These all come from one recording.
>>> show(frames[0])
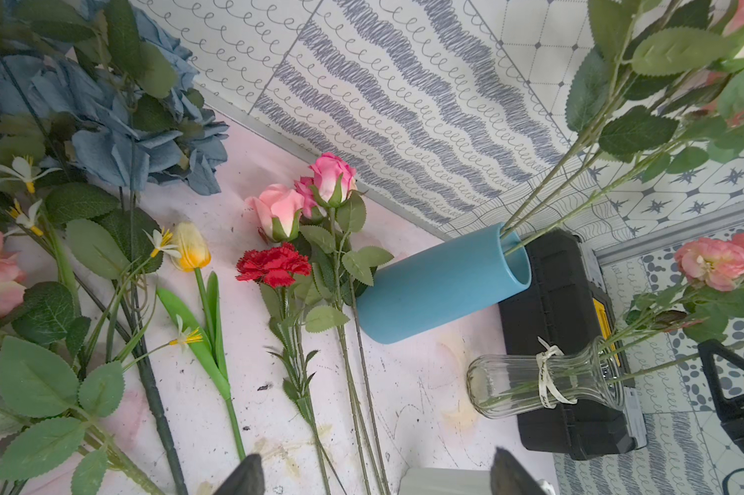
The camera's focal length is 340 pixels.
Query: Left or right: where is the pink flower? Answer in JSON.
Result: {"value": "right"}
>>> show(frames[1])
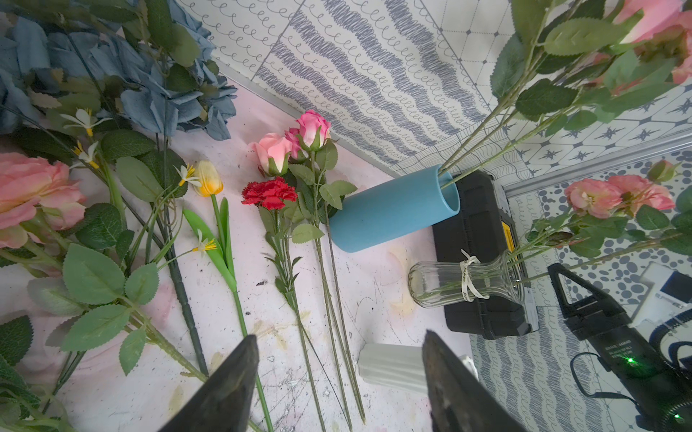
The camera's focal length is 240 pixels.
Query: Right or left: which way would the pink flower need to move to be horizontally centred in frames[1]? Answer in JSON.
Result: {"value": "left"}
